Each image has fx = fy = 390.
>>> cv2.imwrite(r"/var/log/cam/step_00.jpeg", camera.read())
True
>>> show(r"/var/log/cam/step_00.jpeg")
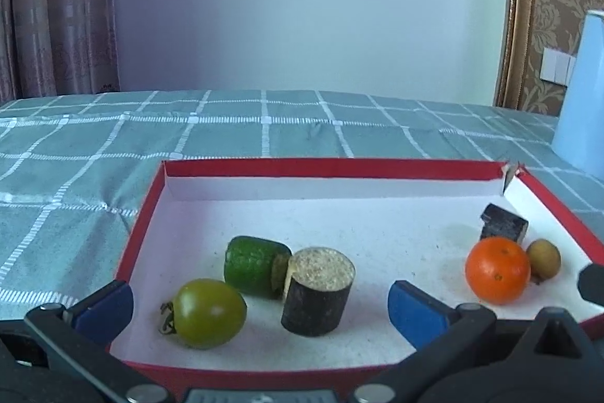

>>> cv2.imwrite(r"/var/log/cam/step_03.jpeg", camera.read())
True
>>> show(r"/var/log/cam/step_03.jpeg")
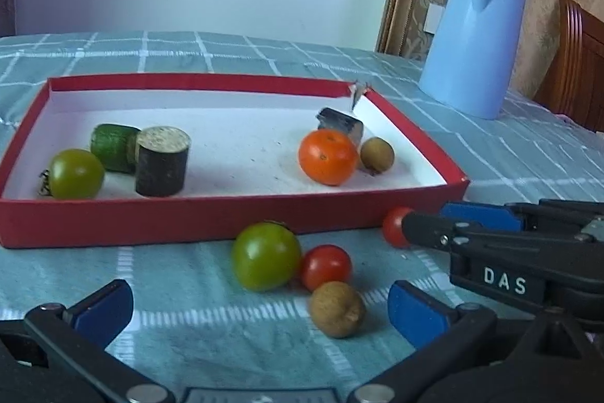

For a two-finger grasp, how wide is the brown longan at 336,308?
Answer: 2.5cm.
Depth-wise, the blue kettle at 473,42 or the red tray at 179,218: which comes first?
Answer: The red tray.
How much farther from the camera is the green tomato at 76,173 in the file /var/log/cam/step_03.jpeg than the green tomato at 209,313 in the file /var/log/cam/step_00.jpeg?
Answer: 3.6cm.
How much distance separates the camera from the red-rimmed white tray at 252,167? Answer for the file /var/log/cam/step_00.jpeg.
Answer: 30.3cm.
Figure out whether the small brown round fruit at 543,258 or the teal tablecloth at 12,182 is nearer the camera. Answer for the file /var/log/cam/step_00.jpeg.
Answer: The small brown round fruit.
